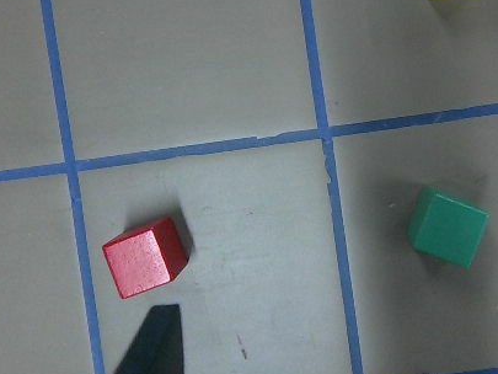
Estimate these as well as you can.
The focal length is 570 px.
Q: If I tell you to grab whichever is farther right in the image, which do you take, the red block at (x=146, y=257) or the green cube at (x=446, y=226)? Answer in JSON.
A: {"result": "the green cube"}
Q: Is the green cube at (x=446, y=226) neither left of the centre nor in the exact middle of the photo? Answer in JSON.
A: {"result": "yes"}
